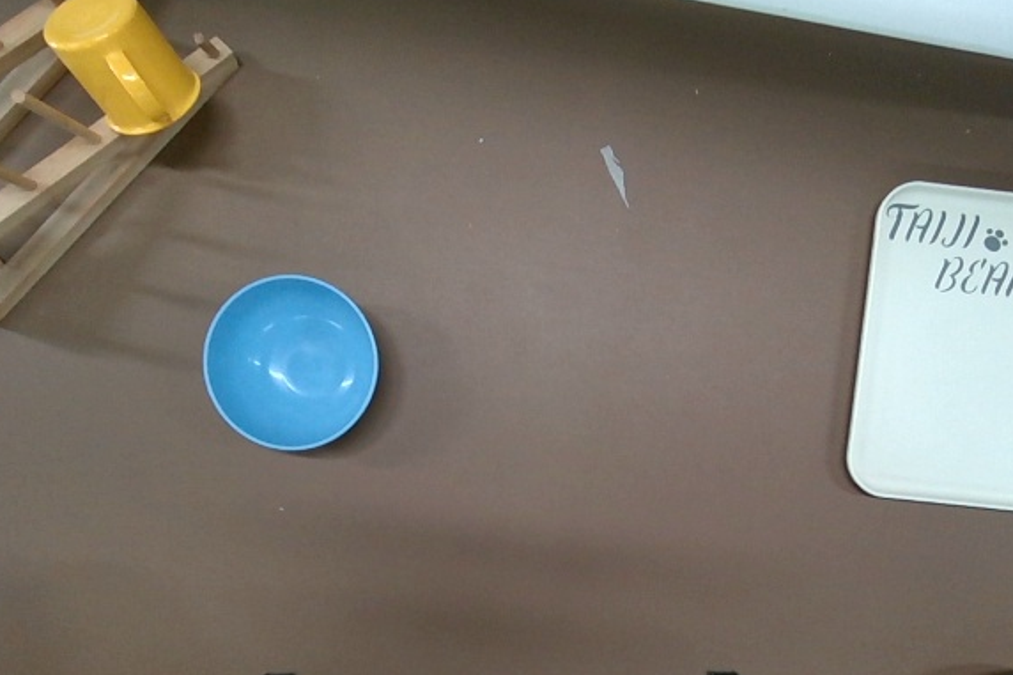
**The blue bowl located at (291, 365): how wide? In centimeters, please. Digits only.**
13.1

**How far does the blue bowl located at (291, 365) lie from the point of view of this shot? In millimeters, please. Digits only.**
559

